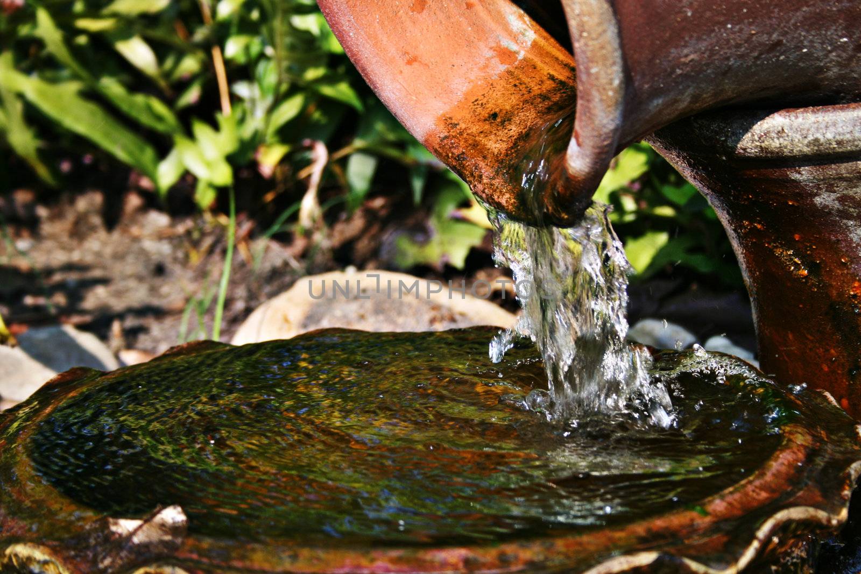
How far is the water splash at pixel (x=574, y=306) from me, looking through this camera, in cm? A rough figure will do.
59
Camera-to-gray rock at pixel (x=368, y=305) range, in cm? A rough figure will do.
74
In this picture, how far from the camera is the pebble at pixel (x=661, y=334), in cm? A rough figure will do.
75
